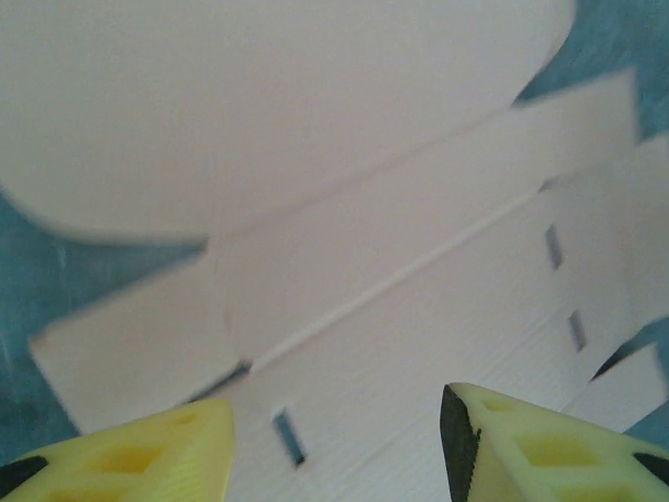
Estimate depth: the creased card @ (369, 260).
A. 9.1 cm B. 15.2 cm
B
Quick one: depth of the point at (317, 264)?
A. 14.2 cm B. 7.8 cm
A
How far is the point at (638, 425) from me, looking through this camera?
A. 23.9 cm B. 62.3 cm C. 38.6 cm
A
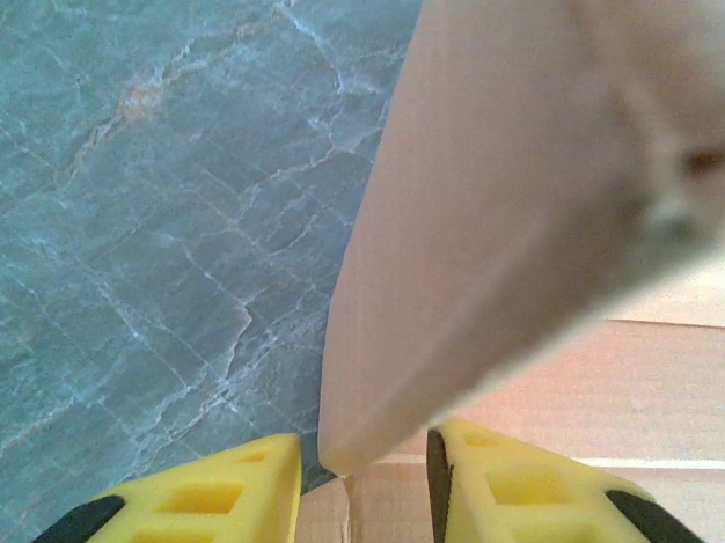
Estimate depth: the point at (617, 360).
A. 2.7 cm B. 4.5 cm C. 7.5 cm D. 12.5 cm
D
Quick one: depth of the point at (104, 470)?
A. 52.8 cm B. 16.7 cm C. 29.7 cm D. 9.4 cm
D
How far is the point at (39, 422) from me, looking through this camera?
A. 9.5 cm B. 2.7 cm C. 6.3 cm D. 4.2 cm
A
